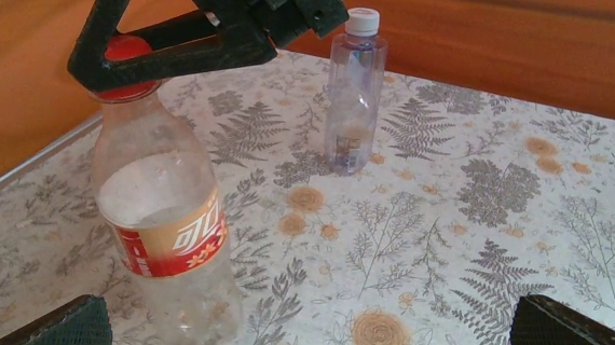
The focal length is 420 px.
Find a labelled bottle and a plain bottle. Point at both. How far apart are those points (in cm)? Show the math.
Labelled bottle: pixel (161, 226), depth: about 21.9 cm
Plain bottle: pixel (353, 97), depth: about 43.7 cm
Offset across the image: about 16.4 cm
Depth offset = 43.7 - 21.9 = 21.8 cm
Total distance = sqrt(offset across the image^2 + depth offset^2) = sqrt(16.4^2 + 21.8^2) = 27.3 cm
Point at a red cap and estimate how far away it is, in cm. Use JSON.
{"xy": [126, 49], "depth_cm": 17.6}
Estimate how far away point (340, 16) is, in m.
0.143
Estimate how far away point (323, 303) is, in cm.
36.3
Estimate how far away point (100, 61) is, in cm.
16.2
